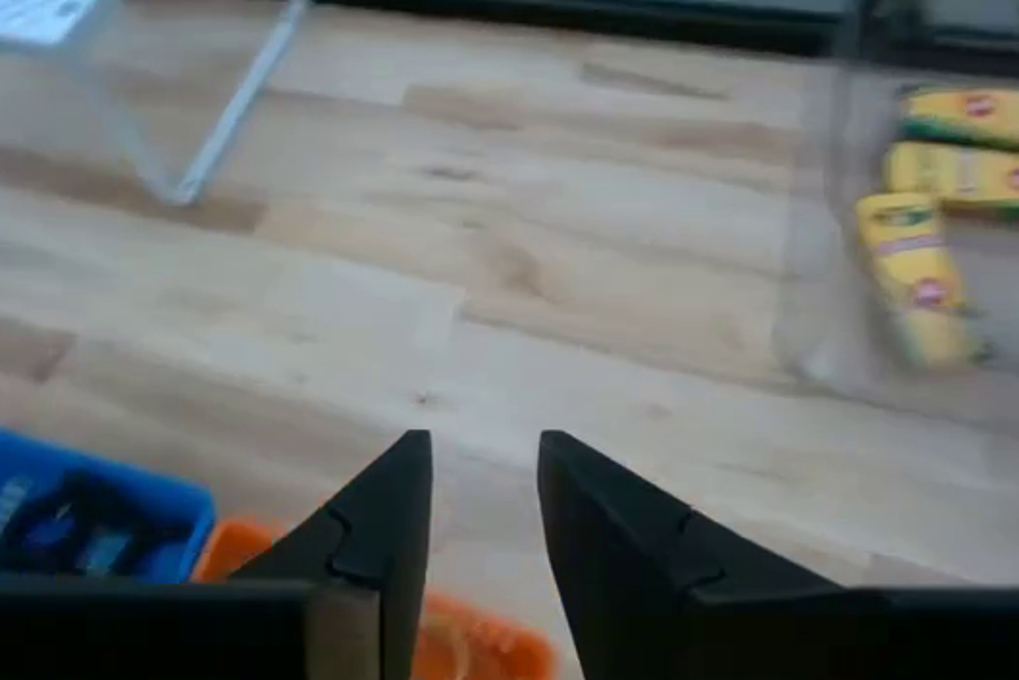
Estimate how far the yellow crayon box @ (919, 280) lies from the orange basket @ (478, 653) in the physical scene.
Options: 47.0 cm | 122.3 cm | 75.8 cm | 29.1 cm
Answer: 29.1 cm
what depth is the yellow crayon box @ (919, 280) at
Options: 11.6 cm | 32.1 cm | 19.3 cm
Answer: 32.1 cm
